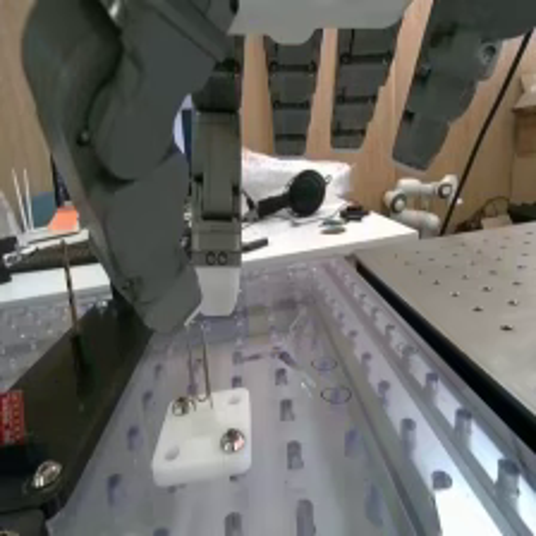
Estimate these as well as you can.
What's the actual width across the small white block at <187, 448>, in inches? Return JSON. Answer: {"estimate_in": 1.1}
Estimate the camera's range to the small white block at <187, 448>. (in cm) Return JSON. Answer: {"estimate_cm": 13.5}
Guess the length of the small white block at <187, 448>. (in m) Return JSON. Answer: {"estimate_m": 0.039}
